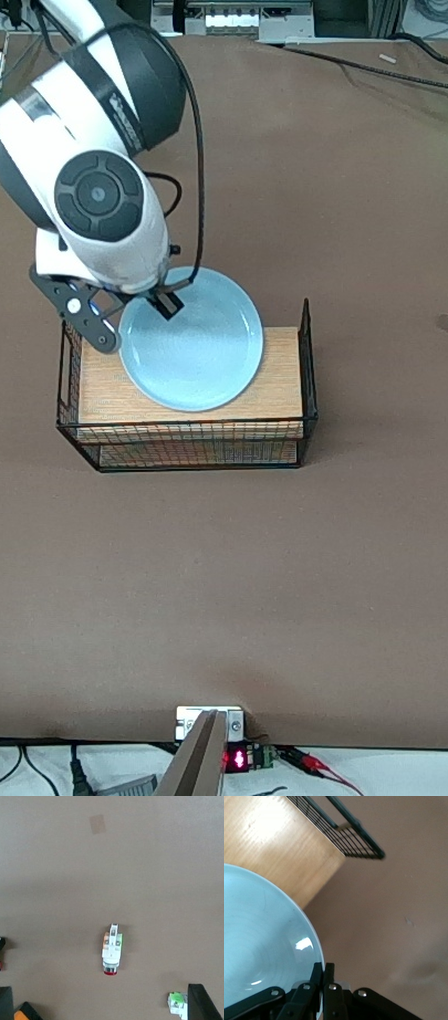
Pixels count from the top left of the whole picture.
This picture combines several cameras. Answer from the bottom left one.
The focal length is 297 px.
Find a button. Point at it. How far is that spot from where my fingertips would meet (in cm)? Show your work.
Where the fingertips would meet: pixel (102, 992), depth ≈ 16.4 cm
Button: pixel (112, 951), depth ≈ 48.5 cm
Ahead = object depth − fingertip depth = 48.5 − 16.4 = 32.1 cm
Right of the fingertips ≈ -0.3 cm
Down from the fingertips ≈ 5.4 cm
Total distance = √(ahead² + right² + down²) = √(32.1² + (-0.3)² + 5.4²) = 32.6 cm
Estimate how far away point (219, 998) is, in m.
0.53
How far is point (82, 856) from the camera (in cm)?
49.8
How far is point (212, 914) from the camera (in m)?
0.51
